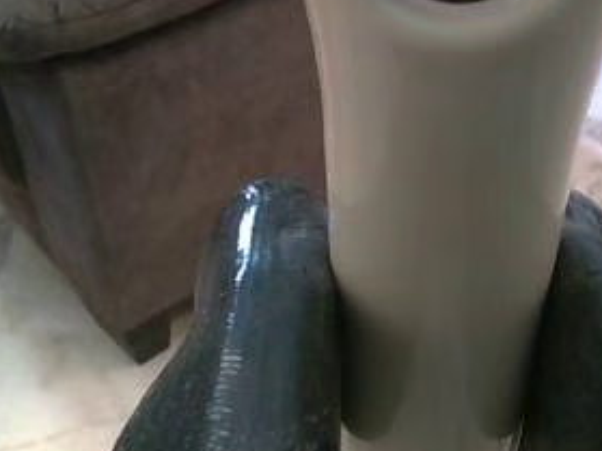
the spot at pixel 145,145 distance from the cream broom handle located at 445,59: 0.870 m
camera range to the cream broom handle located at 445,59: 0.060 m
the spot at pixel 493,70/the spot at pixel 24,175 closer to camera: the spot at pixel 493,70
